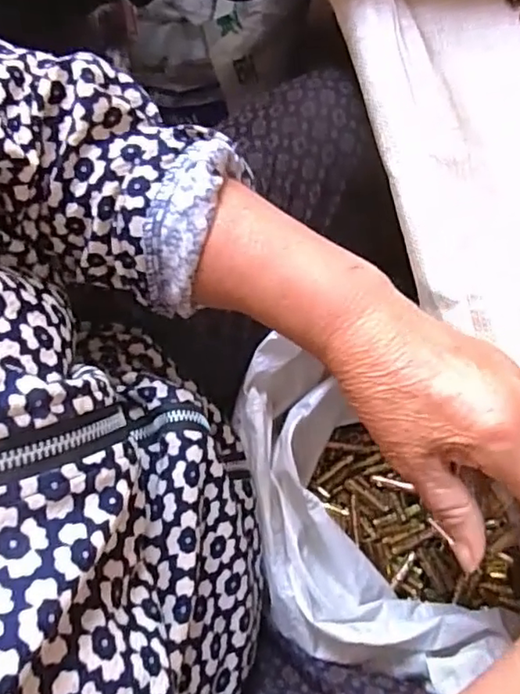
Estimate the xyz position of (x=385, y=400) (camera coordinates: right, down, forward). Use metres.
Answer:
(0.058, 0.023, 0.260)

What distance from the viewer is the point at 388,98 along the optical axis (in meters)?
0.365

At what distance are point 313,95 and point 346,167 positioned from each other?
0.181 feet

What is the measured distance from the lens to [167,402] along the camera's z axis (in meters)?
0.332

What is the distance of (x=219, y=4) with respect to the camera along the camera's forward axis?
69.4 cm

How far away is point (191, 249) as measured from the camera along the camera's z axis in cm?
28.6

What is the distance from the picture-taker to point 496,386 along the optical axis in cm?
24.7

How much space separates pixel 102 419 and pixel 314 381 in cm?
24.8

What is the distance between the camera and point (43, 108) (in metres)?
0.283

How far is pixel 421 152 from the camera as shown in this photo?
35.3 centimetres

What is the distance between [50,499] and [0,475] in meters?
0.020

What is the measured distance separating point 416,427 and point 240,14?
2.314ft

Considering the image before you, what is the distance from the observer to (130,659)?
248 mm

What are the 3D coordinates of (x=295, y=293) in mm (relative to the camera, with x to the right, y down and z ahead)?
(19, -27, 276)

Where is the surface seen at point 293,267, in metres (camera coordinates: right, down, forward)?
(0.018, -0.040, 0.280)

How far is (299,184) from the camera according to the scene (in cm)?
40.0
